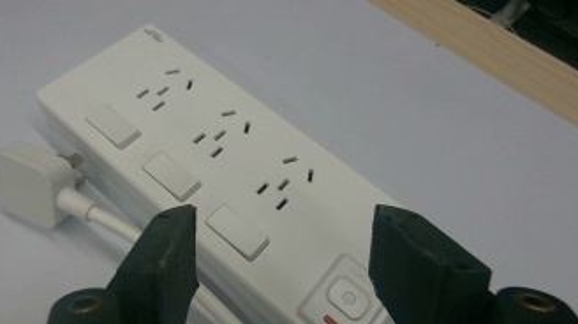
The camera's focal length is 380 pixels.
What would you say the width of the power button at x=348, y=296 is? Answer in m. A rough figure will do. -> 0.02 m
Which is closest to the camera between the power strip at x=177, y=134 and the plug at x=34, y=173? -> The plug
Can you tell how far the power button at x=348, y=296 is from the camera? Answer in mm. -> 169 mm
